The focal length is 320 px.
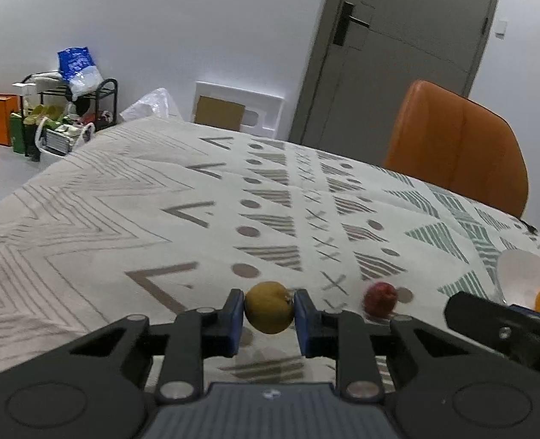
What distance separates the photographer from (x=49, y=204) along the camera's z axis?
22.3 cm

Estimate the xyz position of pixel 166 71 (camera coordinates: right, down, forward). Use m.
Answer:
(-0.551, -0.792, 1.501)

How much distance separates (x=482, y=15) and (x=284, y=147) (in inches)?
66.58

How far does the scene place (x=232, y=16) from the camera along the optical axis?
1338 millimetres

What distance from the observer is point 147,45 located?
1.42 meters

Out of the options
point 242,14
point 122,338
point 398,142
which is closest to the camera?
point 122,338

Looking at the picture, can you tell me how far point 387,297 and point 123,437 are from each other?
0.646ft

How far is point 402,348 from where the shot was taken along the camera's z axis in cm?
8.0

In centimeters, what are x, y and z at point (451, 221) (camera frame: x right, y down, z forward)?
(23.1, 0.3, 35.8)

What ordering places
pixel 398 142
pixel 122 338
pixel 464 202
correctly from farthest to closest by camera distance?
1. pixel 398 142
2. pixel 464 202
3. pixel 122 338

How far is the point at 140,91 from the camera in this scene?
1.56 meters

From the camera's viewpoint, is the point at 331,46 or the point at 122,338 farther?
the point at 331,46

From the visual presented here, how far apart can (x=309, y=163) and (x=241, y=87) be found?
1.30 metres

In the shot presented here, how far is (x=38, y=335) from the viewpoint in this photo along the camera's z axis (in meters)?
0.13

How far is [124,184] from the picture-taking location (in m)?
0.28

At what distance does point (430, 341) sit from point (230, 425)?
6.5cm

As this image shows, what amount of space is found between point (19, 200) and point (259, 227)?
0.721 feet

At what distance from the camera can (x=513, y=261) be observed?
256 millimetres

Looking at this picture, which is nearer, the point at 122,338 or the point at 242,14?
the point at 122,338

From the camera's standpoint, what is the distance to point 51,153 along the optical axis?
129.0cm

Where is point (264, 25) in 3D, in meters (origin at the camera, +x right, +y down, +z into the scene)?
(-0.030, -0.959, 1.361)

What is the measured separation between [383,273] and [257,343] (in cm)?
12.5

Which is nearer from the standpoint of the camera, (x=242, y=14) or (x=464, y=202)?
(x=464, y=202)
